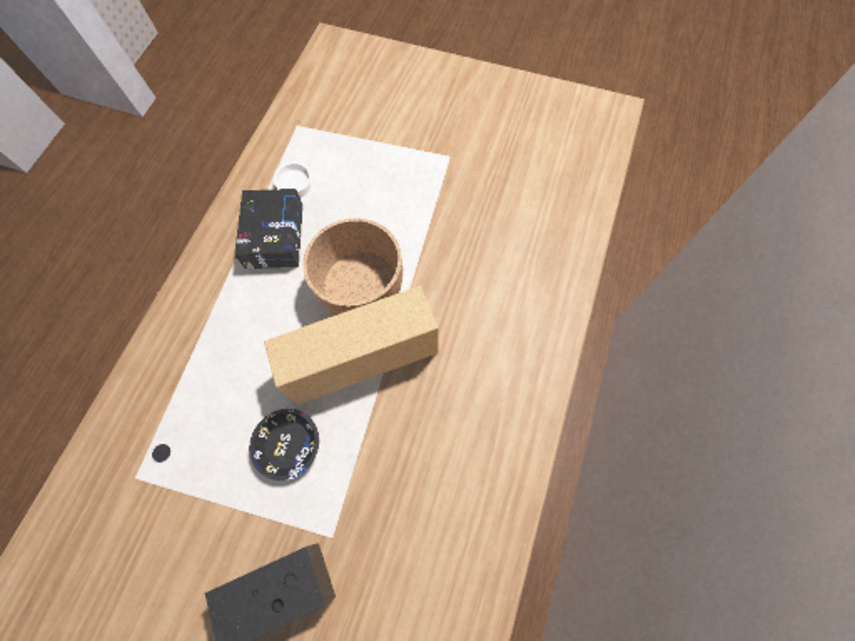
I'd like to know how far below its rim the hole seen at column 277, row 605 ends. 0.4 in.
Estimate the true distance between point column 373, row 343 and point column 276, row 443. 6.8 in.
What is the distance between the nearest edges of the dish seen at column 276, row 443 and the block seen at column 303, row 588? 2.9 in.
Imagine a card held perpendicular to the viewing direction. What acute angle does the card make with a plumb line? 69°.
